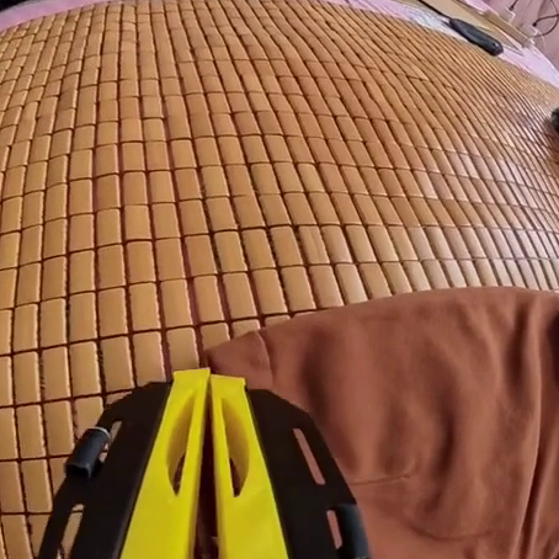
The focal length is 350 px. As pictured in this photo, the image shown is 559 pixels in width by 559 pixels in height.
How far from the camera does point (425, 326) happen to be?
0.886 feet

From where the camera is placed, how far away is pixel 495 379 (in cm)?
27.1

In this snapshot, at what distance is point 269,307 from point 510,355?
231mm

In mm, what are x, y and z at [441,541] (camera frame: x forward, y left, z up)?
(202, -136, -186)

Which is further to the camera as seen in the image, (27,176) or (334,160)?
(334,160)

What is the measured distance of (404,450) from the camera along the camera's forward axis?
8.90 inches

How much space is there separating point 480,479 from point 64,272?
1.219 feet

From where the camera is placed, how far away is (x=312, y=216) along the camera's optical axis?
0.31 meters

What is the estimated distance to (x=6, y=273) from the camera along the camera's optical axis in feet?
0.74

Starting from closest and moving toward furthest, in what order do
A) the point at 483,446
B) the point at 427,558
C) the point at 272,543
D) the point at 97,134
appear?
the point at 272,543, the point at 427,558, the point at 483,446, the point at 97,134

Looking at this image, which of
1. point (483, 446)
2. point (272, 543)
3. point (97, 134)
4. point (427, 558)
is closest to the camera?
point (272, 543)

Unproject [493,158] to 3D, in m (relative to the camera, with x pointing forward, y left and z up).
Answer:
(0.445, -0.302, 0.184)

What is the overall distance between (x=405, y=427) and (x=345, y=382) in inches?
2.35

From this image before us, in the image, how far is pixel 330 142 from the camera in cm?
36.6

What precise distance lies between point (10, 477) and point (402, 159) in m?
0.47

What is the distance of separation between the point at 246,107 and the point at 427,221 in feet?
0.71

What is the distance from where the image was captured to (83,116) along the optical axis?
314mm

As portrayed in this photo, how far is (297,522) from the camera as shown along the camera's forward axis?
63 millimetres

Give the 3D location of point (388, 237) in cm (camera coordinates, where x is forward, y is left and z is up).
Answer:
(32.0, -10.0, 4.1)

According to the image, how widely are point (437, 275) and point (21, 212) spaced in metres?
0.38

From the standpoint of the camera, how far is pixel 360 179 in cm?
34.8

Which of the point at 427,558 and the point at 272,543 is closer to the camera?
the point at 272,543

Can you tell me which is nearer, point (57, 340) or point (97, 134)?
point (57, 340)
